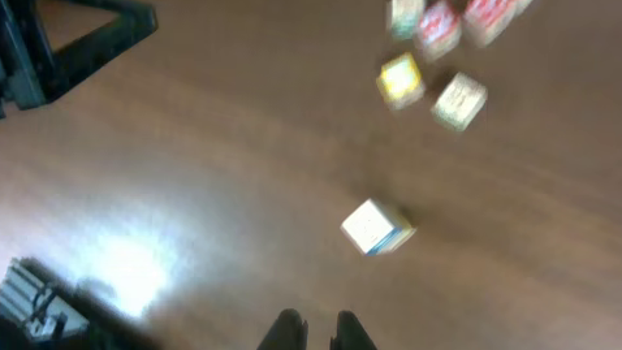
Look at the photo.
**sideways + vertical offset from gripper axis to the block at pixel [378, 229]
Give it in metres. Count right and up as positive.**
[0.055, -0.129]

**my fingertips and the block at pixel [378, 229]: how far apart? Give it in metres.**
0.289

